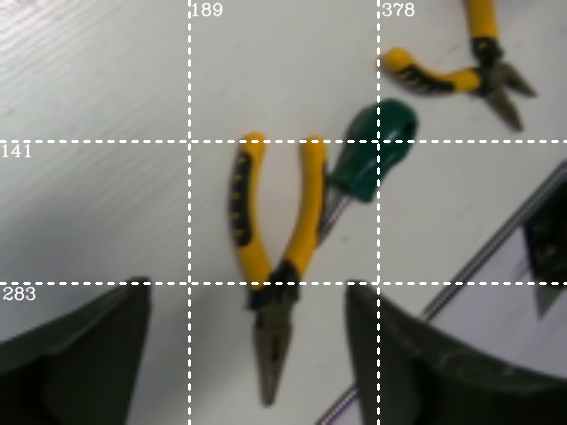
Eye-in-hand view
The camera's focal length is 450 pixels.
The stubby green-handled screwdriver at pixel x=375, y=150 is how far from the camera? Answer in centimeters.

25.5 centimeters

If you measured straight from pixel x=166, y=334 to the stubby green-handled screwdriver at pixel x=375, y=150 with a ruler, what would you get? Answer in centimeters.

15.4 centimeters

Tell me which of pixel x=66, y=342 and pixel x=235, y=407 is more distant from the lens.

pixel x=235, y=407

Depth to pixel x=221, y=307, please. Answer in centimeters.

24.9 centimeters

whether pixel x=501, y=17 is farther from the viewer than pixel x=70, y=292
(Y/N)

Y

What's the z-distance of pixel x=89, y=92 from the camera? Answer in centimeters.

19.6 centimeters

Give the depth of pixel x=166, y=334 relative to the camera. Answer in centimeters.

23.4 centimeters

